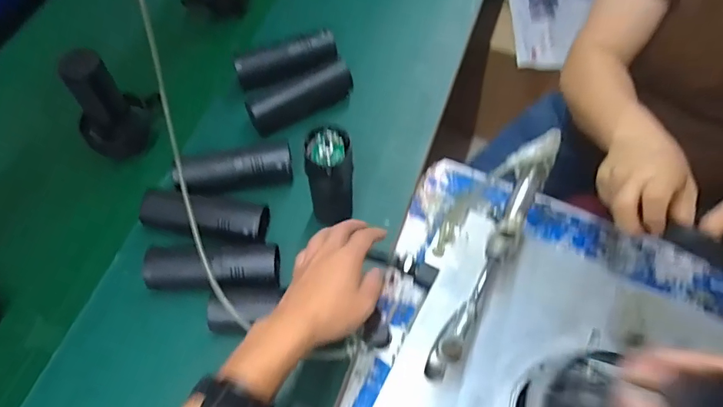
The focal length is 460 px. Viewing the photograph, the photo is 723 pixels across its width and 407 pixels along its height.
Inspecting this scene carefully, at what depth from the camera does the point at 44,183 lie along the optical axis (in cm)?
71.3

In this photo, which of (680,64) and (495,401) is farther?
(680,64)

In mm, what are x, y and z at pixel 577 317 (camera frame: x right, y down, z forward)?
(202, 108, 443)

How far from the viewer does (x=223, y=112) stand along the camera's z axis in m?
0.756

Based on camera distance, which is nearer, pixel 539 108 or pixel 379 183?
pixel 379 183

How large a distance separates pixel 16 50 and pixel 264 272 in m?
0.736

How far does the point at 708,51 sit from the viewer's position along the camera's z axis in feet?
1.948

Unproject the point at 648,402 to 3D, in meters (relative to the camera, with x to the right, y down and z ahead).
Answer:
(0.157, 0.109, 0.260)

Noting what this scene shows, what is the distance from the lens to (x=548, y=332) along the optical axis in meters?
0.429

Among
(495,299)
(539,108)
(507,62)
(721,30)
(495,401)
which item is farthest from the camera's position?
(507,62)

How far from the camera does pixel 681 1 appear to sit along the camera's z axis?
600 millimetres

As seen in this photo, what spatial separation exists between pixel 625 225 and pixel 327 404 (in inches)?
14.36

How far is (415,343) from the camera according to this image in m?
0.439

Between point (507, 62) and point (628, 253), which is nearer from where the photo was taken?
point (628, 253)

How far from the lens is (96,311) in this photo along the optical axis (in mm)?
576

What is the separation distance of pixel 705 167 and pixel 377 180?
0.429 metres

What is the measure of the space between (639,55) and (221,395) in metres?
0.668

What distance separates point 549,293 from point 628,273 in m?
0.256

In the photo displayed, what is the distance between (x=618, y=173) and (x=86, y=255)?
2.271 feet

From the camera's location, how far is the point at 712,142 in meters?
0.617

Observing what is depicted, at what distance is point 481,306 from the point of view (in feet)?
1.458

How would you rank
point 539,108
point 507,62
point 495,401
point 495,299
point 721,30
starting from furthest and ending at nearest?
1. point 507,62
2. point 539,108
3. point 721,30
4. point 495,299
5. point 495,401

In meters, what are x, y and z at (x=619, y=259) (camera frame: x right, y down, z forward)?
(0.349, 0.076, 0.646)
